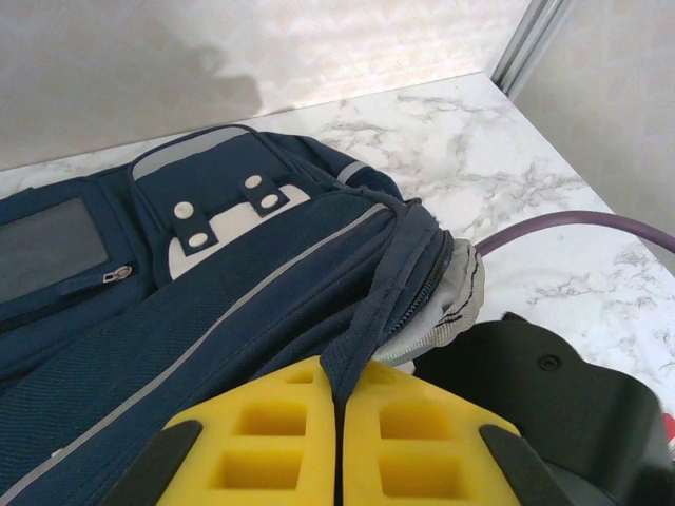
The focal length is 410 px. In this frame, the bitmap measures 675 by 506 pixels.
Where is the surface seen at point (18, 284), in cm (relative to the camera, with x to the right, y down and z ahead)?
(-23.1, 2.4, 29.7)

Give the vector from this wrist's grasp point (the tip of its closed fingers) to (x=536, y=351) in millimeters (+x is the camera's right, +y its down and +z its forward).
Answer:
(64, 3, 37)

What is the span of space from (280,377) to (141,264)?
284mm

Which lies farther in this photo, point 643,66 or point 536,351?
point 643,66

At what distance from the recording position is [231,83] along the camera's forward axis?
45.5cm

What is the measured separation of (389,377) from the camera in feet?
0.26

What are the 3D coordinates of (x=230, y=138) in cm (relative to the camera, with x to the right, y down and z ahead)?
(-10.4, -11.0, 40.4)

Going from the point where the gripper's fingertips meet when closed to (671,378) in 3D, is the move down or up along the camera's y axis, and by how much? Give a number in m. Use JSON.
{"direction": "down", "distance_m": 0.099}

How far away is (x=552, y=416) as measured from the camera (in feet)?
0.37

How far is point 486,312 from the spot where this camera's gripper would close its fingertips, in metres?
0.36

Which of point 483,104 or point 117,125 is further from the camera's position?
point 483,104

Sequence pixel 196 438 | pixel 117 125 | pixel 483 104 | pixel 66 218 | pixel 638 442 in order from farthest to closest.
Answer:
pixel 483 104, pixel 117 125, pixel 66 218, pixel 638 442, pixel 196 438

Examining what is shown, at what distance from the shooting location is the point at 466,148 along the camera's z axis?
542 mm

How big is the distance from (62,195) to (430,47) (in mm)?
468

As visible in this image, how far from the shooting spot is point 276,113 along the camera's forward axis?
20.41 inches

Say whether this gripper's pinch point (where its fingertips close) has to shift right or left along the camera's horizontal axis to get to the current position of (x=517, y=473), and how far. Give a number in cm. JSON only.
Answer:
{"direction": "right", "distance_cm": 2.2}

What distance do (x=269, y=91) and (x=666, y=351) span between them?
0.52 meters

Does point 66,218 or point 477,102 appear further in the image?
point 477,102

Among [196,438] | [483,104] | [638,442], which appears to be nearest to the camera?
[196,438]

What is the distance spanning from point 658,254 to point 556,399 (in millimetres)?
519

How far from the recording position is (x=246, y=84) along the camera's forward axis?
0.47 m

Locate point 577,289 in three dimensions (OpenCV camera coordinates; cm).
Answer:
(26.6, 4.2, 45.2)

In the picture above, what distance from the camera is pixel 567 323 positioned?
42.7 cm

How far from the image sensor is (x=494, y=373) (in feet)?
0.43

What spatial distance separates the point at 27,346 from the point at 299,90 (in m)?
0.38

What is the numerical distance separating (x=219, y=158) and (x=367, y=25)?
0.791 ft

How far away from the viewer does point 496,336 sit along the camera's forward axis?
0.14 meters
